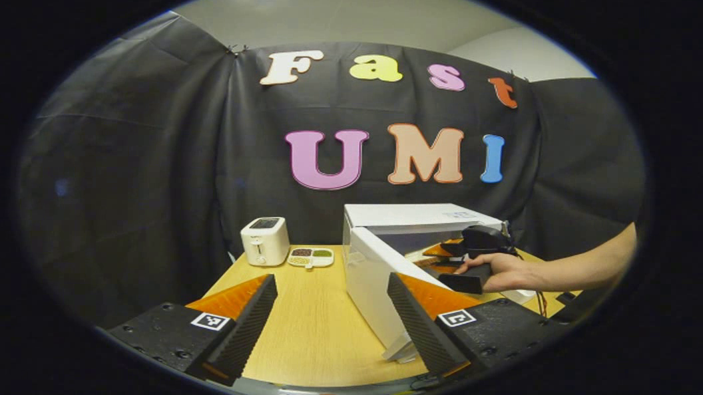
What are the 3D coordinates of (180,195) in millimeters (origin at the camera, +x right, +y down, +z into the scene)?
(-586, -10, 561)

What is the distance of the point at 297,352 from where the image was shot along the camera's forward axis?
291 mm

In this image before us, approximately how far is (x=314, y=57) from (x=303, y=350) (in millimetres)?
1077

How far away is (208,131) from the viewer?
65.6 cm

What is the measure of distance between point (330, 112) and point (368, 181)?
1.102 feet

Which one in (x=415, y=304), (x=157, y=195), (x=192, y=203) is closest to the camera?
(x=415, y=304)

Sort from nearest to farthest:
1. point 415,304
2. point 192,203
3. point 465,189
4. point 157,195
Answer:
point 415,304
point 157,195
point 192,203
point 465,189

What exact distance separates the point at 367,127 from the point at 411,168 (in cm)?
24.8

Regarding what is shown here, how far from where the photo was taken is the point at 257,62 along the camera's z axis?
67.1 cm

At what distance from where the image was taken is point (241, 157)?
0.740 metres

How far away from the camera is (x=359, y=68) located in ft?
2.374

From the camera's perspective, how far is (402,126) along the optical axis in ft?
2.574

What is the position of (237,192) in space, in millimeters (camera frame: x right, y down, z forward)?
(-452, -23, 758)

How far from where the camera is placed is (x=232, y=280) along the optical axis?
529 mm

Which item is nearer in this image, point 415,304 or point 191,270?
point 415,304

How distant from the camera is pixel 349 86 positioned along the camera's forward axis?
0.736 meters

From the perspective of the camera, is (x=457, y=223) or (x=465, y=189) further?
(x=465, y=189)

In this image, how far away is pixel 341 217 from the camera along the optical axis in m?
0.821

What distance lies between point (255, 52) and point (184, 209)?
2.680 ft

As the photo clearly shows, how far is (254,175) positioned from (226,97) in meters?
0.418

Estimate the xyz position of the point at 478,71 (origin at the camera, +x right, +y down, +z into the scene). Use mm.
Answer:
(689, -740, 771)

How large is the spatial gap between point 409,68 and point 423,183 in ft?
1.909
